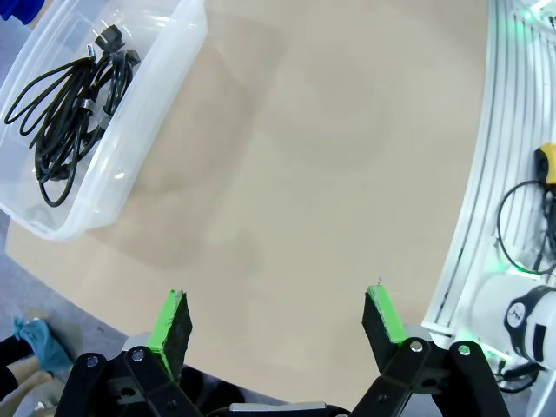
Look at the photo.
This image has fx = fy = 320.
How distant is the bin seen at 51,221 from the surface at 406,59, in centimetres? Answer in JSON.
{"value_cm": 51.3}
How distant is the surface at 476,95 from the surface at 512,280, in centimetres? Answer in JSON.
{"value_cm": 30.8}
How distant is the surface at 425,53 from the surface at 228,366, in centimetres? Answer in JSON.
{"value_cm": 47.6}
How distant is the surface at 78,323 from the surface at 516,30, in centimetres? Answer in JSON.
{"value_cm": 196.1}
What's the camera's distance to the bin seen at 51,221, in centimetres? Answer in JSON.
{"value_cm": 34.0}
Give me the range from the camera to the surface at 476,95. In centimetres, please. Answer in JSON.
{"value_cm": 35.3}
